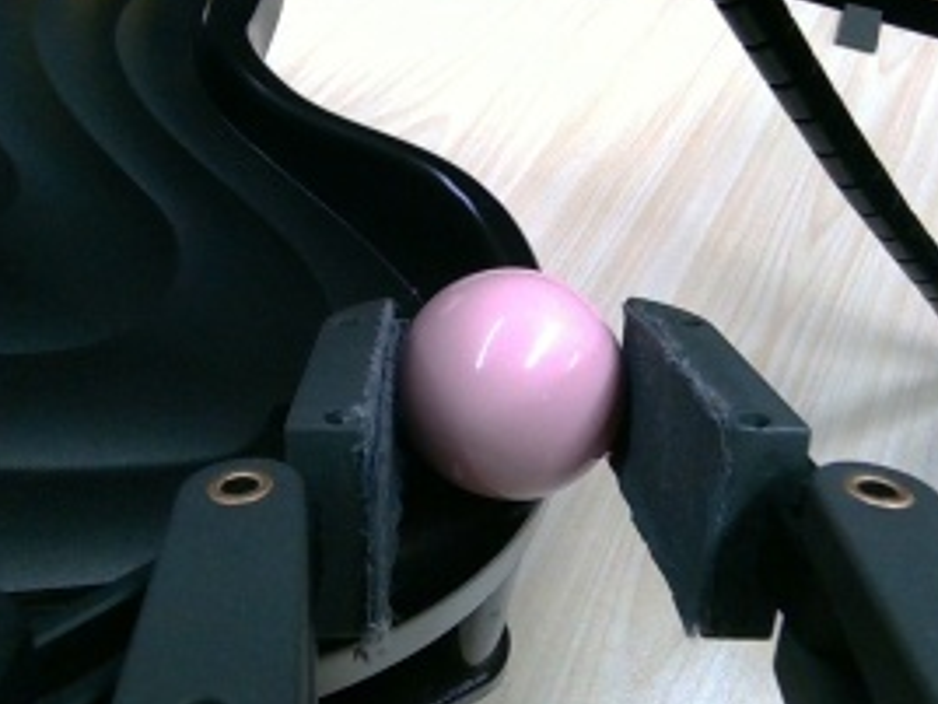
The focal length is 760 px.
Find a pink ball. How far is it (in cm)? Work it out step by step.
Location: (512, 380)
Opposite edges: (511, 267), (511, 499)
Size in pixels = 499 − 267 = 232 px
Actual size ≈ 2.9 cm
Depth = focal length × actual size / size in pixels = 760 × 2.9 / 232 = 9.5 cm
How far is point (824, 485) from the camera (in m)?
0.07
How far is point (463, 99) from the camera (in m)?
0.37
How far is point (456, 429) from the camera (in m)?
0.09
